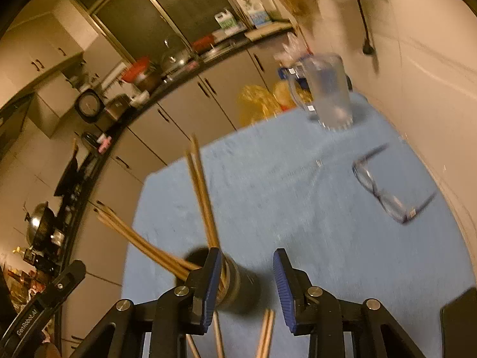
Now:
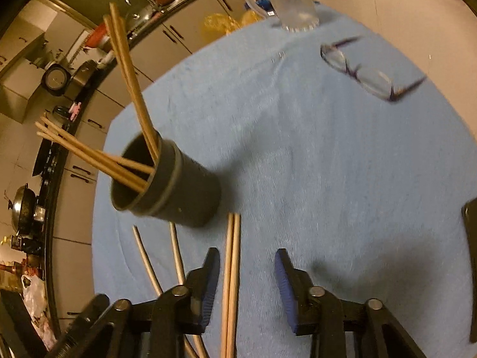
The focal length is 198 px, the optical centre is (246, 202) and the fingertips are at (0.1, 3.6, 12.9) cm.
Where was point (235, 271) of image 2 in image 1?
[266, 350]
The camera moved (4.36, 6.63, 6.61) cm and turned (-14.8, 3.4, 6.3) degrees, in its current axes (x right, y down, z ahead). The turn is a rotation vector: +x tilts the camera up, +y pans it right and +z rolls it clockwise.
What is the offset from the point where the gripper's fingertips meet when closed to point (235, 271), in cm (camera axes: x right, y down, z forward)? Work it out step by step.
Match in image 1: (266, 350)
Lens distortion: too large to triangulate
Estimated depth ≈ 19.2 cm
Right of the camera ≈ -1.1 cm
Down from the camera ≈ 7.0 cm
Offset = (right, down, depth) - fingertips = (-1.1, 7.0, 19.2) - (0.1, 3.6, 12.9) = (-1.2, 3.4, 6.3) cm
Between the fingers? no
